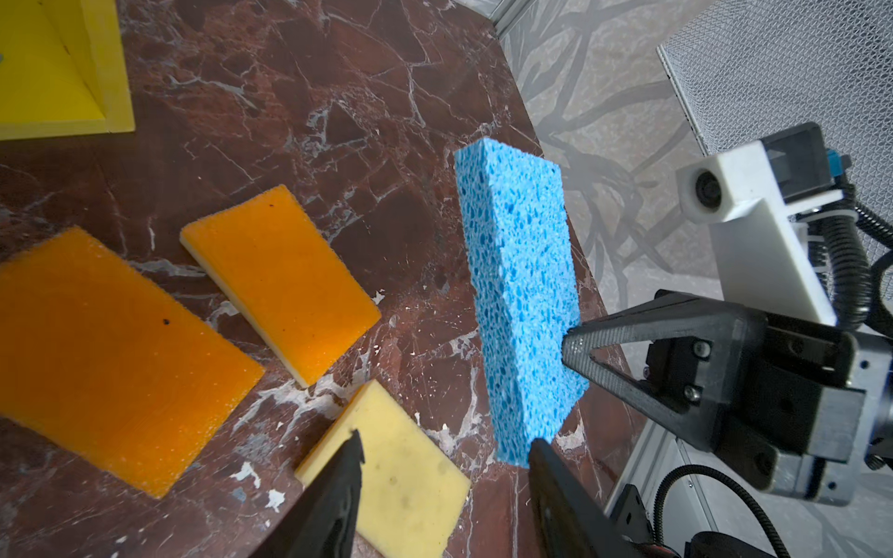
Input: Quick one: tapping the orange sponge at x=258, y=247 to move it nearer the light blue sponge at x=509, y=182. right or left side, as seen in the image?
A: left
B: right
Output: A
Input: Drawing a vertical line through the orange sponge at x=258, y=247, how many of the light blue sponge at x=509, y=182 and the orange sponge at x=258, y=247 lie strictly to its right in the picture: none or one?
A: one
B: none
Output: A
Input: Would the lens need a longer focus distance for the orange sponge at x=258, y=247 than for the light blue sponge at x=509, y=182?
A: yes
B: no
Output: A
